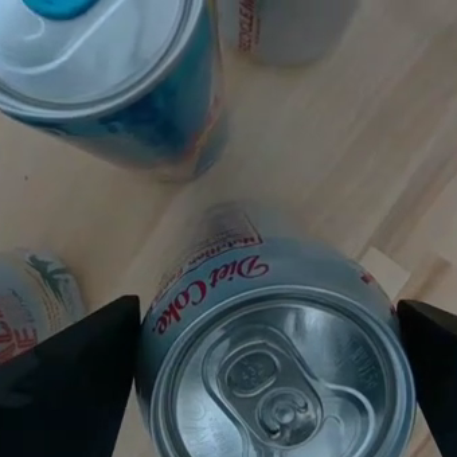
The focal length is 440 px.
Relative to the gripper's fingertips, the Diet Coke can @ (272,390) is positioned 0.004 m to the left, 0.001 m down and 0.026 m back.
